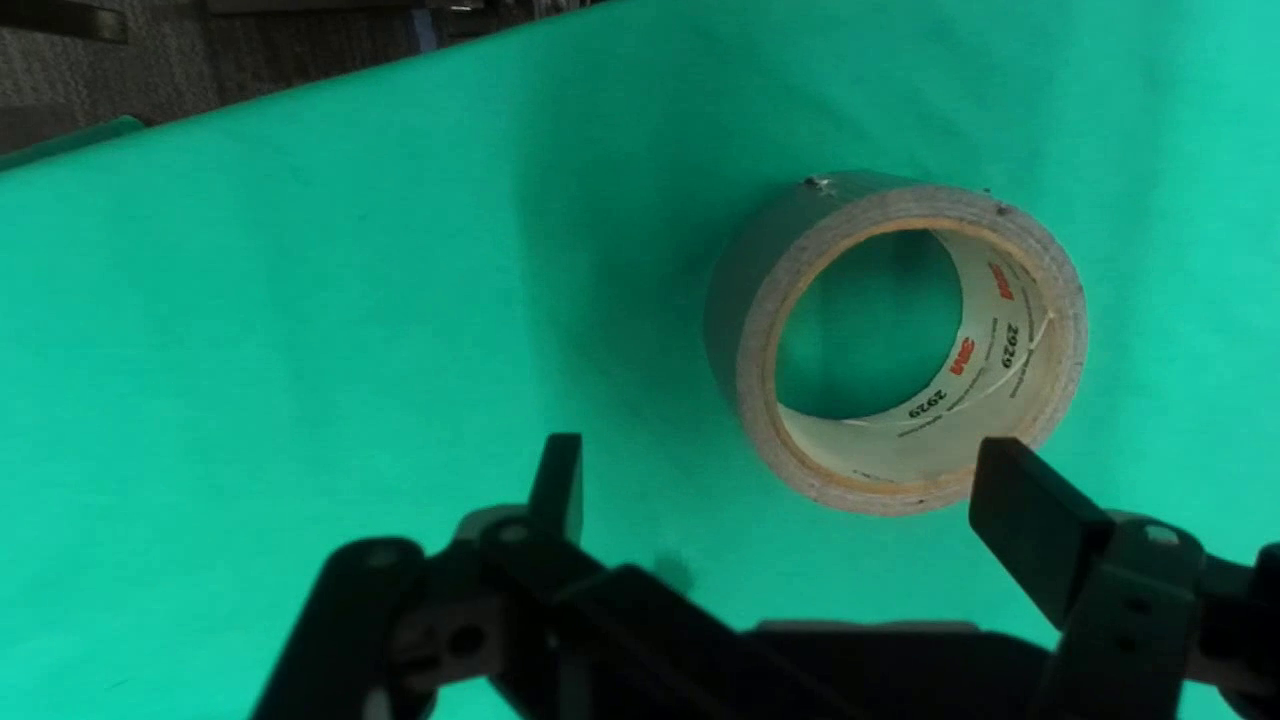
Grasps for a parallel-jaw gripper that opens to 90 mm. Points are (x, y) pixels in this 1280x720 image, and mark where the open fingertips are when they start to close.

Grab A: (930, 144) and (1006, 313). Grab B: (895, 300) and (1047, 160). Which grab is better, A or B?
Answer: B

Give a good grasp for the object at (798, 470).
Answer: [[911, 270], [988, 164]]

